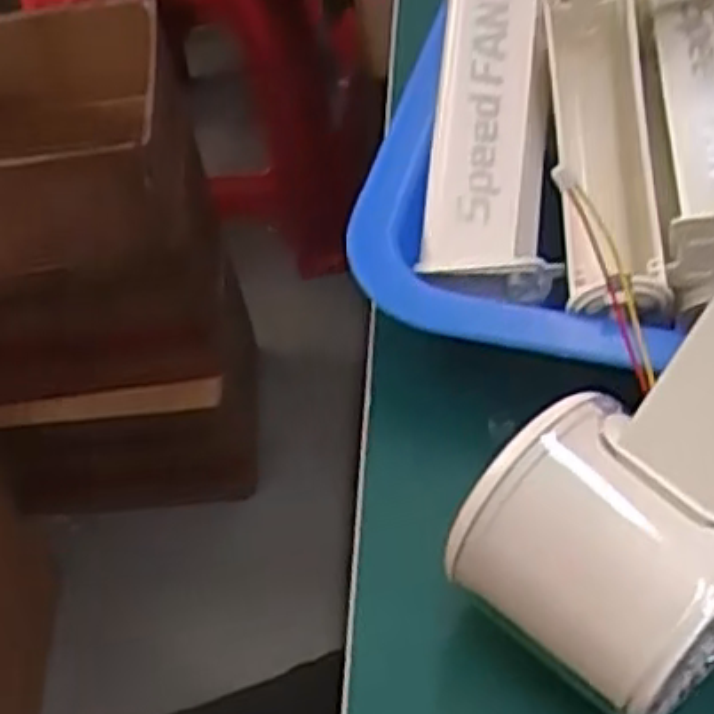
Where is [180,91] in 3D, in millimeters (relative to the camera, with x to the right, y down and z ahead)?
(-158, -237, 1001)

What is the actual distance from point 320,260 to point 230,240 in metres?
0.119

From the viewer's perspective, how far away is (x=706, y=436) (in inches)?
9.10

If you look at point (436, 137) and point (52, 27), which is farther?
point (52, 27)

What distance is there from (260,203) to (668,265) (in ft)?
3.138

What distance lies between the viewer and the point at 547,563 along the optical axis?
24.3cm

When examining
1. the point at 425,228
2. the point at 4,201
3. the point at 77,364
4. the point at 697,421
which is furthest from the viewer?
the point at 77,364

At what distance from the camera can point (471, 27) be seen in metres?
0.333

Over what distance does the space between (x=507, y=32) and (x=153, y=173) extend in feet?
1.747

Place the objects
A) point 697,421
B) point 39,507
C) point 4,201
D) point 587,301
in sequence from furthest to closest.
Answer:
point 39,507, point 4,201, point 587,301, point 697,421

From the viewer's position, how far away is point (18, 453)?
1028mm

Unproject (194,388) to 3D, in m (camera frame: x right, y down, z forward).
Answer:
(-0.148, 0.028, 0.999)

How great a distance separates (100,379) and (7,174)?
0.809 ft

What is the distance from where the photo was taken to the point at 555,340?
29.4 centimetres

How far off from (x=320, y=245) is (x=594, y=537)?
108.7 centimetres

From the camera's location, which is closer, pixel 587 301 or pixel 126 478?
pixel 587 301

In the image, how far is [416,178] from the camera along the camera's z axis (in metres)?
0.331

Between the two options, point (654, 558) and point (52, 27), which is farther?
point (52, 27)

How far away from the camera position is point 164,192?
83.4cm

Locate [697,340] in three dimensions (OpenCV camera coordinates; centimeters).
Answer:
(7.2, -0.3, 23.1)

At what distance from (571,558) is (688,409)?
0.042 m

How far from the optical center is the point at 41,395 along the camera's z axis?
1.017 m

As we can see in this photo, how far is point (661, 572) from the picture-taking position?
23.7 centimetres
